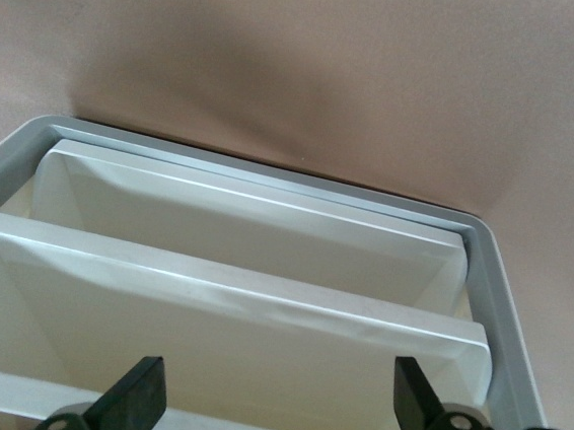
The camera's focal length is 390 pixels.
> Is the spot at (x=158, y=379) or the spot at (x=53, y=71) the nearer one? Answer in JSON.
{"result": "spot at (x=158, y=379)"}
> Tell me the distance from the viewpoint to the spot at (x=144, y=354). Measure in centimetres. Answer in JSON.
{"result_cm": 24.5}
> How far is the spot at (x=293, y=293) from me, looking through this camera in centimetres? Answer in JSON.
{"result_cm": 18.1}
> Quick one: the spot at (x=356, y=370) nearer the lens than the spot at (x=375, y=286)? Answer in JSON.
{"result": true}
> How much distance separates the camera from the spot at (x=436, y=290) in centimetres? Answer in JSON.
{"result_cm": 24.9}
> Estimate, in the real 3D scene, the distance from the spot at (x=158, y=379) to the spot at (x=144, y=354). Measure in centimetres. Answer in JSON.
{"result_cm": 11.0}
